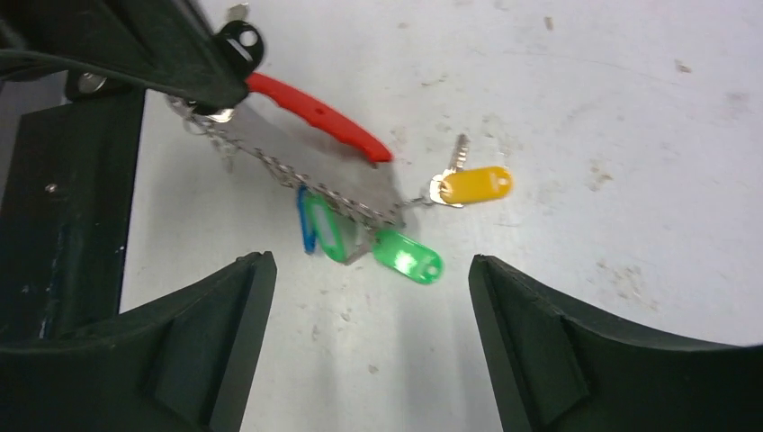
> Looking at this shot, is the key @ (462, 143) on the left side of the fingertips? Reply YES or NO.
NO.
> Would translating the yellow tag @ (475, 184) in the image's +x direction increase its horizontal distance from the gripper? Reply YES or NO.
YES.
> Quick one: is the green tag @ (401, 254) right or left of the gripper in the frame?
Right.
